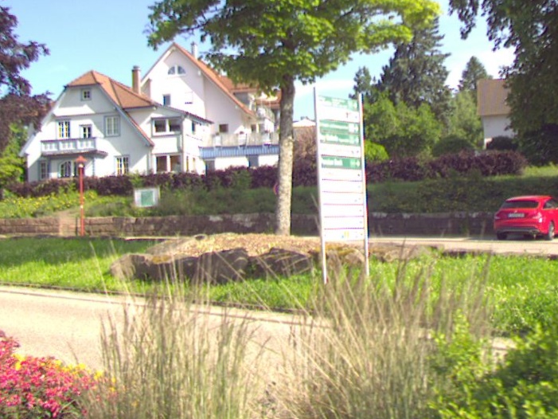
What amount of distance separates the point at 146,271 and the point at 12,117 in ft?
109

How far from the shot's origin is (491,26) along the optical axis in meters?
29.9

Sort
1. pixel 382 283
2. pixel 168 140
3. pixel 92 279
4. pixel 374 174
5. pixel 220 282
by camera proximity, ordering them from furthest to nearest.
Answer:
pixel 168 140 > pixel 374 174 > pixel 92 279 > pixel 220 282 > pixel 382 283

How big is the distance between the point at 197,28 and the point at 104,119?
140 feet

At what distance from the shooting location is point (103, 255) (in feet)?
53.1

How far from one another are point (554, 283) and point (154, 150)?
47.8 meters

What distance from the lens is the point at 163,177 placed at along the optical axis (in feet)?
165

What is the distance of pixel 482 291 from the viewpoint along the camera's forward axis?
365 inches

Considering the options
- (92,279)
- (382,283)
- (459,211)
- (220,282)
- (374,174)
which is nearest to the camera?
(382,283)

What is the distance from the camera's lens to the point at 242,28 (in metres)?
13.8

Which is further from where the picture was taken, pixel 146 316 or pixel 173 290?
pixel 173 290

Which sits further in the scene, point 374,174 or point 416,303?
point 374,174

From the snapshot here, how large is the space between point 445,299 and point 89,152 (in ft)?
157

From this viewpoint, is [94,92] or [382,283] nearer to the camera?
[382,283]

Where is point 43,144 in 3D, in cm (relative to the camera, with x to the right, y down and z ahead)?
(-1633, -438, 5524)

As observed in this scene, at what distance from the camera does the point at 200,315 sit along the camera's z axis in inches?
421

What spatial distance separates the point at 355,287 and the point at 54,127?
1978 inches

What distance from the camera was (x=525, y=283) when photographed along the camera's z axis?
9728 millimetres

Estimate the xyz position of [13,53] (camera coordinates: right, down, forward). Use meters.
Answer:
(-15.15, -8.66, 45.48)

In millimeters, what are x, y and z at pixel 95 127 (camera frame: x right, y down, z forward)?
(-13047, -5653, 56556)

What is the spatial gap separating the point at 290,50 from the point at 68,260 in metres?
6.10

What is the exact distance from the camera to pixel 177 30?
49.1 feet

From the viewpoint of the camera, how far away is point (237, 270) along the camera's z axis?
12020mm
